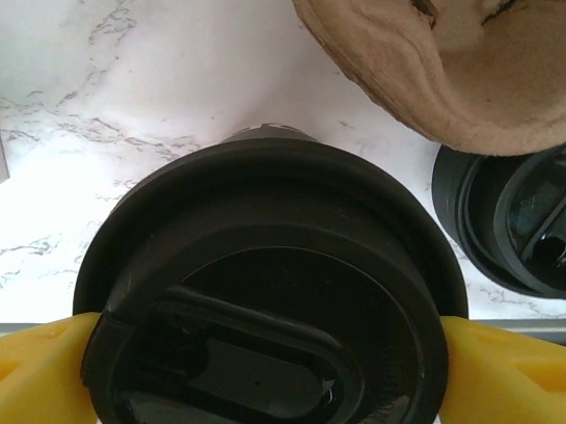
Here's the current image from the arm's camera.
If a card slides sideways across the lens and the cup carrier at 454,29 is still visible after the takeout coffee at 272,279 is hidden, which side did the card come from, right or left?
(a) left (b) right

(a)

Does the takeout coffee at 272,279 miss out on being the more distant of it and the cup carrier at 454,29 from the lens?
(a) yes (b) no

(a)

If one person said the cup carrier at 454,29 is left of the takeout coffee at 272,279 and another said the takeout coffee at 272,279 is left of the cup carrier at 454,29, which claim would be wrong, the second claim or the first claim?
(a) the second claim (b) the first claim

(b)

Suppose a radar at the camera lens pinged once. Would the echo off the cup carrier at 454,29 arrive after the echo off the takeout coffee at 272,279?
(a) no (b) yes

(b)

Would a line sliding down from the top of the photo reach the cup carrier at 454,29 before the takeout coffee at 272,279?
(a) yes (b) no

(a)

